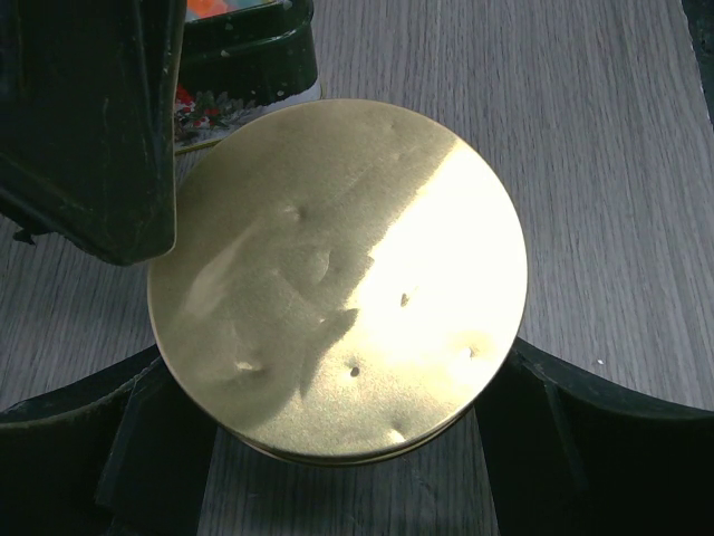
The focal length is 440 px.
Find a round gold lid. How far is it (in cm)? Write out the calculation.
Pixel: (338, 290)
Opposite edges: (216, 416), (461, 140)
Size in pixels = √((461 - 216)² + (416 - 140)²) = 369 px
Actual size ≈ 7.9 cm
Distance from the camera = focal length · actual size / size in pixels = 440 · 7.9 / 369 = 9.4 cm
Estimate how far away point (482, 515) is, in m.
0.135
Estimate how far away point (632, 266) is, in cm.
16.2
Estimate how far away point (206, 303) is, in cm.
9.1
